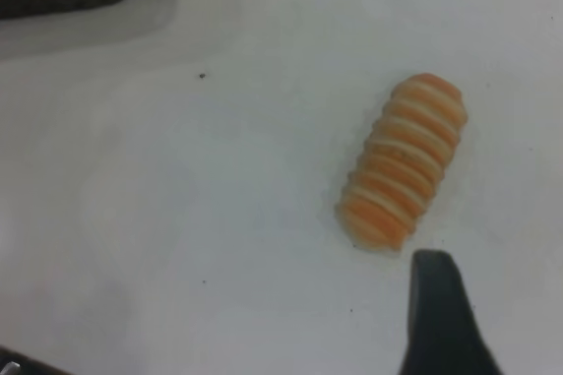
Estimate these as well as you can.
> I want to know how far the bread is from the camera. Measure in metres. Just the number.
0.42
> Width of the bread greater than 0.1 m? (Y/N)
N
